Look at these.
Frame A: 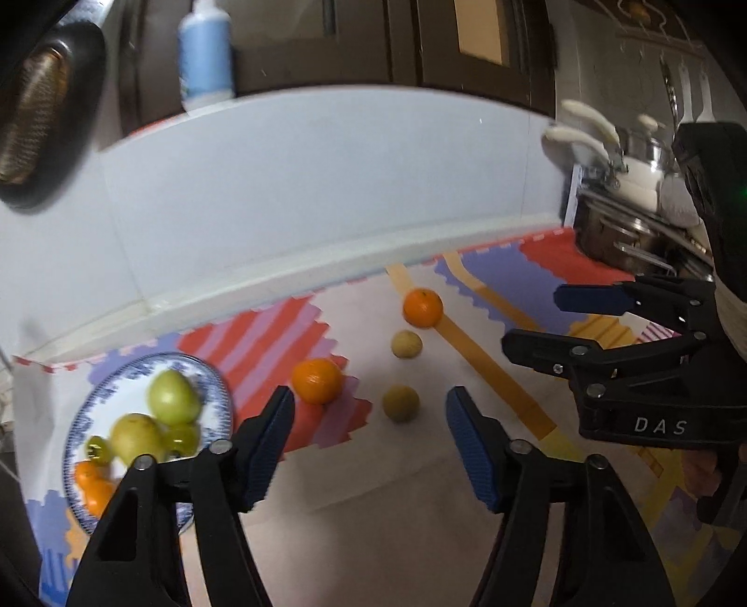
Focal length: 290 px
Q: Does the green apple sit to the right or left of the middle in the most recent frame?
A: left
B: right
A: A: left
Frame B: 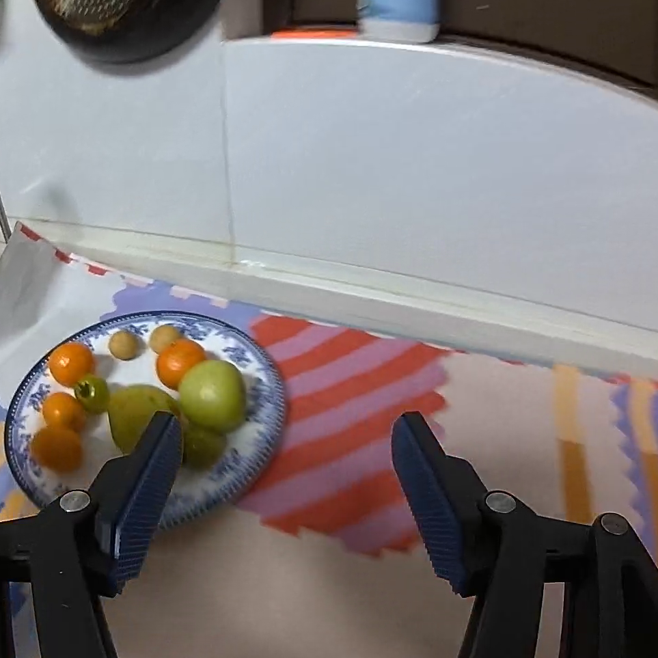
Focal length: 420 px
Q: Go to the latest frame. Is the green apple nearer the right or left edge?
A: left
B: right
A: A: left
